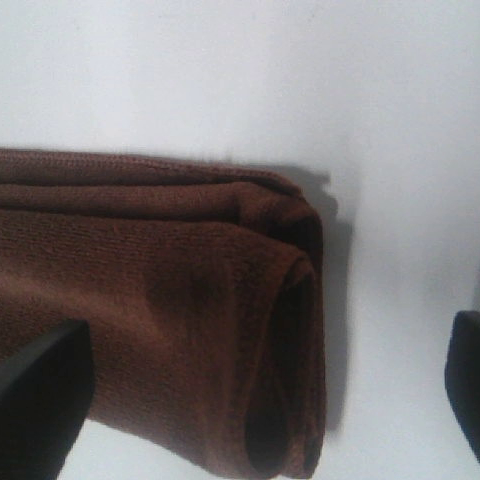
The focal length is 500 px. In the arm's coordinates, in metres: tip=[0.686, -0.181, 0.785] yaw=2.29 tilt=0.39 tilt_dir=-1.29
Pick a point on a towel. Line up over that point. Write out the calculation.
Towel: at (100, 232)
Spot straight below the gripper: (300, 308)
Offset right in the picture ≈ -0.069 m
Offset up in the picture ≈ 0.018 m
Picture right, in the arm's axes = (cos(yaw), sin(yaw)) = (cos(2.29), sin(2.29)) = (-0.659, 0.752)
Picture up, in the arm's axes = (-sin(yaw), cos(yaw)) = (-0.752, -0.659)
Move = offset right × picture right + offset up × picture up = -0.069 × (-0.659, 0.752) + 0.018 × (-0.752, -0.659) = (0.032, -0.064) m
New position = tip + move = (0.686, -0.181) + (0.032, -0.064) = (0.718, -0.245) m
Distance to move = √(0.032² + (-0.064)²) = 0.072 m
Lined up already (within 0.02 m)? 0.072 ≥ 0.02, so no
